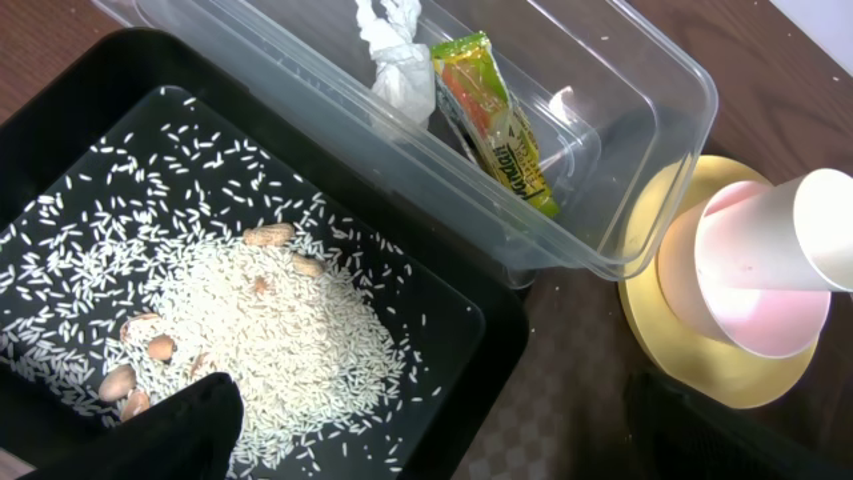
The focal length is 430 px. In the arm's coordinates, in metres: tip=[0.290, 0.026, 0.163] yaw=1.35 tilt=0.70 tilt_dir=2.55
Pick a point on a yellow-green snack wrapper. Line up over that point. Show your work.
Yellow-green snack wrapper: at (477, 104)
Spot straight below the gripper: (344, 348)
Error right in the picture ≈ 0.075 m
Error up in the picture ≈ 0.153 m
Picture right, in the arm's axes = (cos(yaw), sin(yaw)) = (cos(1.35), sin(1.35)) = (0.219, 0.976)
Picture up, in the arm's axes = (-sin(yaw), cos(yaw)) = (-0.976, 0.219)
Move = error right * picture right + error up * picture up = 0.075 * (0.219, 0.976) + 0.153 * (-0.976, 0.219) = (-0.133, 0.107) m
New position = tip + move = (0.290, 0.026) + (-0.133, 0.107) = (0.157, 0.133) m
Distance to move = sqrt((-0.133)^2 + 0.107^2) = 0.171 m
Already lined up (within 0.02 m)? 0.171 >= 0.02, so no
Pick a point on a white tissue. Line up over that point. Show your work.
White tissue: at (404, 86)
Spot straight below the gripper: (344, 348)
Error right in the picture ≈ 0.024 m
Error up in the picture ≈ 0.152 m
Picture right, in the arm's axes = (cos(yaw), sin(yaw)) = (cos(1.35), sin(1.35)) = (0.219, 0.976)
Picture up, in the arm's axes = (-sin(yaw), cos(yaw)) = (-0.976, 0.219)
Move = error right * picture right + error up * picture up = 0.024 * (0.219, 0.976) + 0.152 * (-0.976, 0.219) = (-0.143, 0.057) m
New position = tip + move = (0.290, 0.026) + (-0.143, 0.057) = (0.147, 0.083) m
Distance to move = sqrt((-0.143)^2 + 0.057^2) = 0.154 m
Already lined up (within 0.02 m)? 0.154 >= 0.02, so no
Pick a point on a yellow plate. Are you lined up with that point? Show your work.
Yellow plate: at (741, 379)
Spot straight below the gripper: (344, 348)
Error right in the picture ≈ 0.287 m
Error up in the picture ≈ -0.024 m
Picture right, in the arm's axes = (cos(yaw), sin(yaw)) = (cos(1.35), sin(1.35)) = (0.219, 0.976)
Picture up, in the arm's axes = (-sin(yaw), cos(yaw)) = (-0.976, 0.219)
Move = error right * picture right + error up * picture up = 0.287 * (0.219, 0.976) + (-0.024) * (-0.976, 0.219) = (0.086, 0.275) m
New position = tip + move = (0.290, 0.026) + (0.086, 0.275) = (0.376, 0.301) m
Distance to move = sqrt(0.086^2 + 0.275^2) = 0.288 m
Lined up (within 0.02 m)? 0.288 >= 0.02, so no
